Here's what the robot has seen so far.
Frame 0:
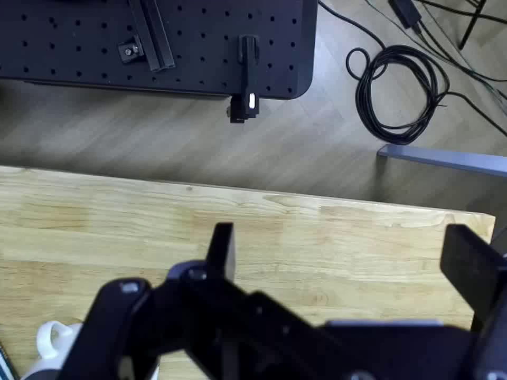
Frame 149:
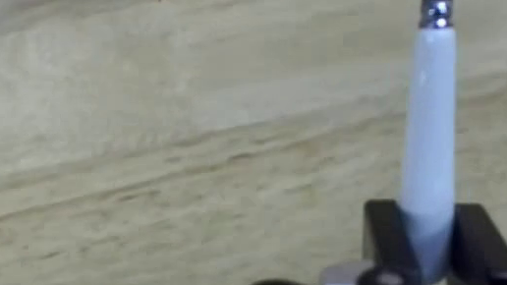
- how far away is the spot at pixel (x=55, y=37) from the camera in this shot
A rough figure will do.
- Seen from the camera, the spot at pixel (x=55, y=37) lies at a depth of 0.3 meters.
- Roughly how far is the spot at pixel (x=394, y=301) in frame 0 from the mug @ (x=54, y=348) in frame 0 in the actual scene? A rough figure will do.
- The direct distance between the spot at pixel (x=394, y=301) in frame 0 and the mug @ (x=54, y=348) in frame 0 works out to 0.5 meters.
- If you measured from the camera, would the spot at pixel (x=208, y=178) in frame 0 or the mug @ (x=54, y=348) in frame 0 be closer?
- When the spot at pixel (x=208, y=178) in frame 0 and the mug @ (x=54, y=348) in frame 0 are compared by distance to the camera, the closer is the mug @ (x=54, y=348) in frame 0.
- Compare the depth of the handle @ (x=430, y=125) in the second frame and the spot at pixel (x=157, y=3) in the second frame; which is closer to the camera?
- The nearer to the camera, of the handle @ (x=430, y=125) in the second frame and the spot at pixel (x=157, y=3) in the second frame, is the handle @ (x=430, y=125) in the second frame.
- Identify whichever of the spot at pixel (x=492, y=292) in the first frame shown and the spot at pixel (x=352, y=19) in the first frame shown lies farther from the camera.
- Measured from the camera, the farther of the spot at pixel (x=492, y=292) in the first frame shown and the spot at pixel (x=352, y=19) in the first frame shown is the spot at pixel (x=352, y=19) in the first frame shown.
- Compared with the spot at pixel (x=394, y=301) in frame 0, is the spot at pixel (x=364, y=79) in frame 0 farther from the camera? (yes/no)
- yes
